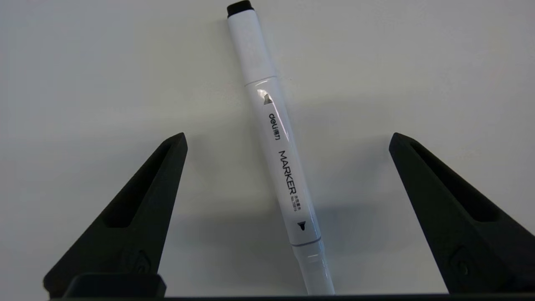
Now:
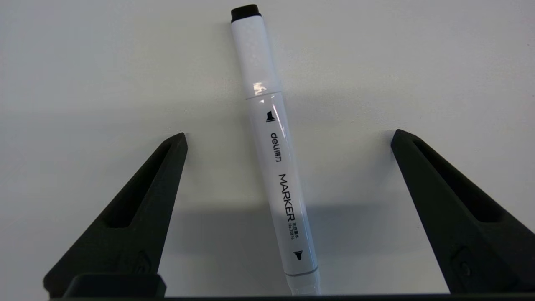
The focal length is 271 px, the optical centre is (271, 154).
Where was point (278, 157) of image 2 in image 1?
[277, 135]
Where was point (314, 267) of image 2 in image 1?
[318, 237]
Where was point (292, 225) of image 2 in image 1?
[294, 197]
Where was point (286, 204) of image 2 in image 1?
[288, 178]
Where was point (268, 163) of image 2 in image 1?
[268, 141]
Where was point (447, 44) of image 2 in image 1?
[429, 22]
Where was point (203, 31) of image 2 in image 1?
[203, 28]
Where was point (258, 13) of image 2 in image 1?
[251, 7]
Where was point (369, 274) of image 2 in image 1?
[372, 245]
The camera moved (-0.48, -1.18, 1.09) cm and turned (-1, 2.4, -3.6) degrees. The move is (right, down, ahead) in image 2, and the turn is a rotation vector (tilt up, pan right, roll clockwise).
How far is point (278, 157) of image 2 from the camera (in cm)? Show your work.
Match in image 1: (277, 135)
Lens distortion: small
With the camera's turn undone = (277, 135) rotated by (1, -2.4, 3.6) degrees = (267, 130)
Parallax in y = 130 − 157 = -27 px
Pixels from centre = 130 − 154 = -24 px
Depth = (focal length × move down − pixels from centre × move ahead) / parallax = (271 × (-1.18) − (-24) × 1.09) / (-27) = (-319.78 − (-26.16)) / (-27) = -293.62 / (-27) = 10.9 cm
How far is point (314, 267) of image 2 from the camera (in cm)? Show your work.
Match in image 1: (318, 237)
Lens distortion: small
With the camera's turn undone = (318, 237) rotated by (1, -2.4, 3.6) degrees = (301, 234)
Parallax in y = 234 − 267 = -33 px
Pixels from centre = 234 − 154 = 80 px
Depth = (focal length × move down − pixels from centre × move ahead) / parallax = (271 × (-1.18) − 80 × 1.09) / (-33) = (-319.78 − 87.2) / (-33) = -406.98 / (-33) = 12.3 cm
